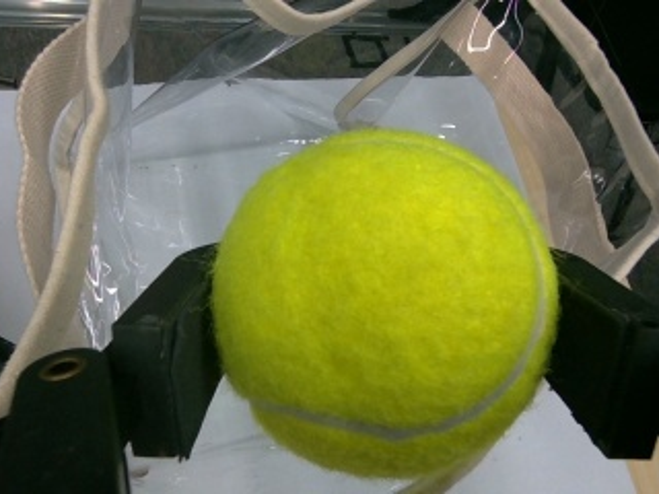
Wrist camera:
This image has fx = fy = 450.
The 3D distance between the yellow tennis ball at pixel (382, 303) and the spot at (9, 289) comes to 296 millimeters.
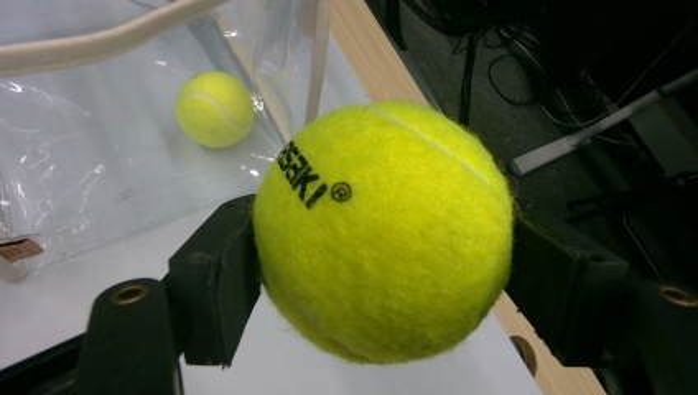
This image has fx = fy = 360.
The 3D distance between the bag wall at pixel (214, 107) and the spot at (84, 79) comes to 142 millimeters.
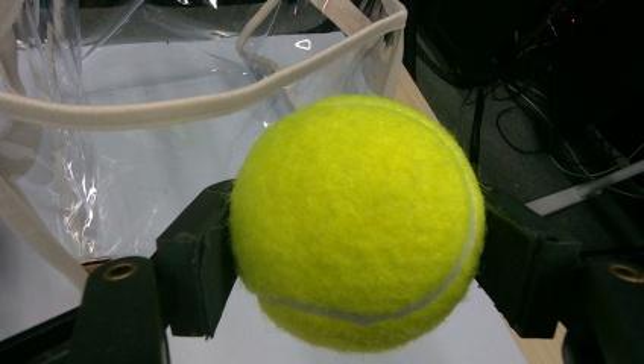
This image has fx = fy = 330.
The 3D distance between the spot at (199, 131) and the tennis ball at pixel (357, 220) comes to 326 millimeters.
